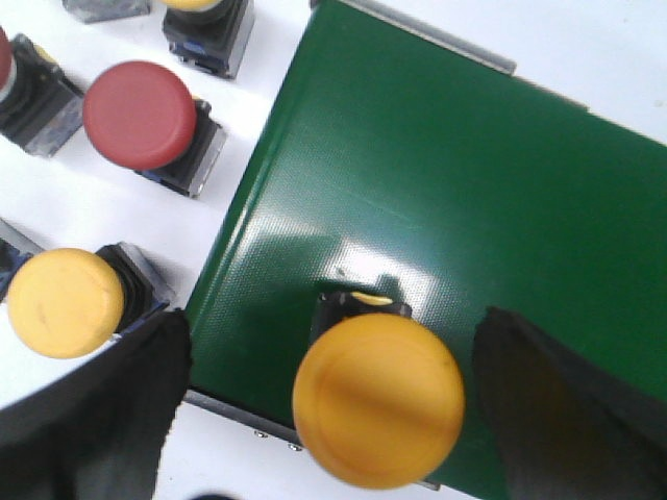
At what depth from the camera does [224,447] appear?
0.249 meters

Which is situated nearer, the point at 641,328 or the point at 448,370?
the point at 448,370

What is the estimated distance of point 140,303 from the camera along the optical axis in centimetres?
21.8

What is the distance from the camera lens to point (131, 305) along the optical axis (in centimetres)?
20.9

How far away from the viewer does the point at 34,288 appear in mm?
176

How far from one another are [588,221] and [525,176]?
0.029m

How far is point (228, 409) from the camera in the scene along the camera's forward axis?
0.594 feet

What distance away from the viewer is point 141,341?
0.097 meters

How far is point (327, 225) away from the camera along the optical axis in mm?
188

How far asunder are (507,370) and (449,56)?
0.419 feet

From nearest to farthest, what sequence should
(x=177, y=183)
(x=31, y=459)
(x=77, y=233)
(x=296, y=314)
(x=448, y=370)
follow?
(x=31, y=459), (x=448, y=370), (x=296, y=314), (x=177, y=183), (x=77, y=233)

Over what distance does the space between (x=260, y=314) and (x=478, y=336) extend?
8.7cm

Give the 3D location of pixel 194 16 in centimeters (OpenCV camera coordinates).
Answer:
(-5.5, -8.2, 20.1)

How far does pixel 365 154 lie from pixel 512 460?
0.384 ft

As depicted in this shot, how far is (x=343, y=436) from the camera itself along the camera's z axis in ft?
0.410

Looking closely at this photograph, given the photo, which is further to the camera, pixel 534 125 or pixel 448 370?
pixel 534 125

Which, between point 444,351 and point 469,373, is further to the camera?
point 469,373

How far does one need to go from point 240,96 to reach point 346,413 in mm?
179

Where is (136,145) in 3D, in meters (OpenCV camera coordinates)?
(-0.069, -0.028, 0.179)

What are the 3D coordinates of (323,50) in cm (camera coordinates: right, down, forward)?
(-0.4, -6.6, 19.1)

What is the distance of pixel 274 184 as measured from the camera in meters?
0.188

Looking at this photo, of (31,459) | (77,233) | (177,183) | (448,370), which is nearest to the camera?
(31,459)

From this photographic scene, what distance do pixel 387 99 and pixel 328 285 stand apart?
73 millimetres
